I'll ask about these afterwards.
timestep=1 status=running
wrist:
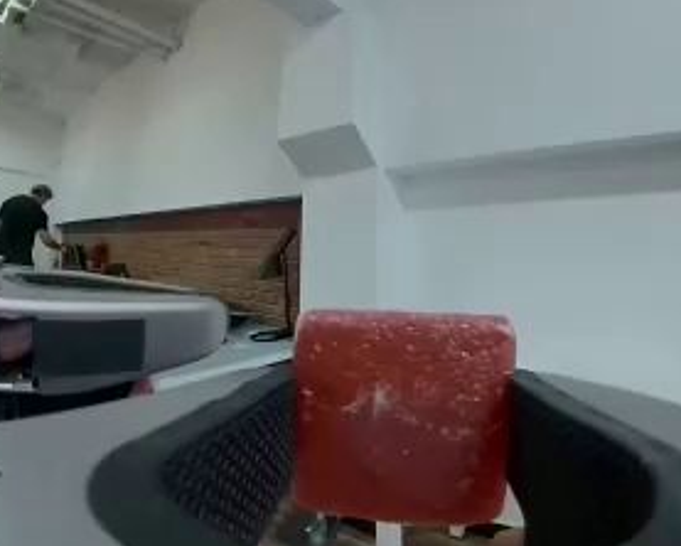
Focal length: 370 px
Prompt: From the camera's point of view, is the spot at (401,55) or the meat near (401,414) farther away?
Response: the spot at (401,55)

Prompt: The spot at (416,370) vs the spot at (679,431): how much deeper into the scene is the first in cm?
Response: 4.7 cm

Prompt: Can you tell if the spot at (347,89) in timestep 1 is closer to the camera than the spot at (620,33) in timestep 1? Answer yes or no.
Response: no

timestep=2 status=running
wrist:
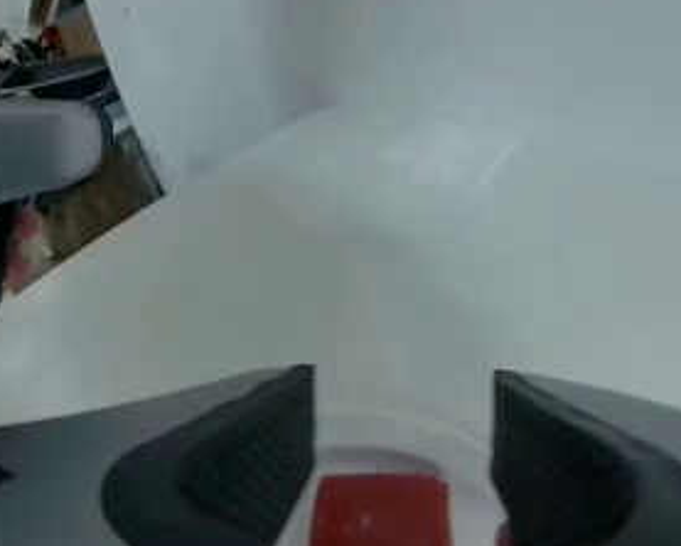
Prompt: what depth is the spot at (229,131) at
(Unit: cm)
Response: 69.1 cm

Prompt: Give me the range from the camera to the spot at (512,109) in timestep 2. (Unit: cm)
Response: 32.9 cm

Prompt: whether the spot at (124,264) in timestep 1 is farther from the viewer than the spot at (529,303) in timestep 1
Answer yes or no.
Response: yes

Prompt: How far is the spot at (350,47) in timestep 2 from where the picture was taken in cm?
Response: 43.8 cm

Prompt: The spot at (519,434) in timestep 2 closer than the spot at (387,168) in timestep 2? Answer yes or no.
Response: yes

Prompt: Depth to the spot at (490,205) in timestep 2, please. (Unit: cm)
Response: 30.0 cm

